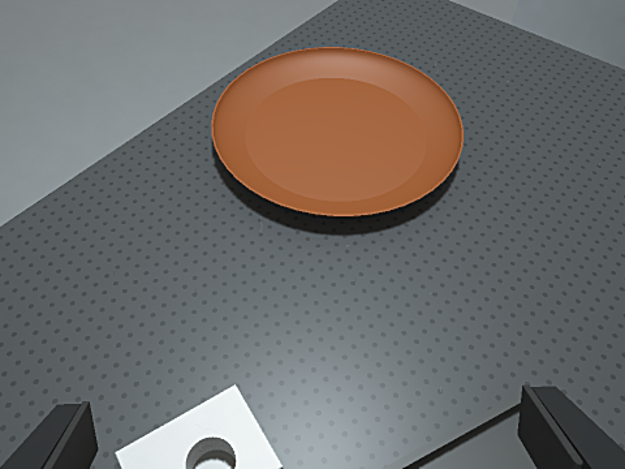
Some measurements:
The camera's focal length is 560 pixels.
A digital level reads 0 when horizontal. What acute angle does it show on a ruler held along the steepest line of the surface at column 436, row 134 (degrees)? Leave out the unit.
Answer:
21
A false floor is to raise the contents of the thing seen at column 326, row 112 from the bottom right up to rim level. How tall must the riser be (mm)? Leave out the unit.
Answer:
14
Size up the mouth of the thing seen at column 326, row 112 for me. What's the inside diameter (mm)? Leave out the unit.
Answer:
191
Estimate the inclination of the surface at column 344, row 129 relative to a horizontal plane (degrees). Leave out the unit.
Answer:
0
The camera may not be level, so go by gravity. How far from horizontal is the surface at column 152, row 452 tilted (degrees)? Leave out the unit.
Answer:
0
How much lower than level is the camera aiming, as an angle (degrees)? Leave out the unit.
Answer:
52
